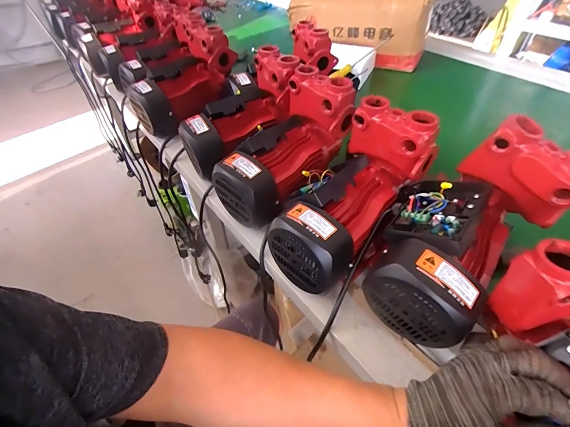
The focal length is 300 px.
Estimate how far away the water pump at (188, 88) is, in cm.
73.6
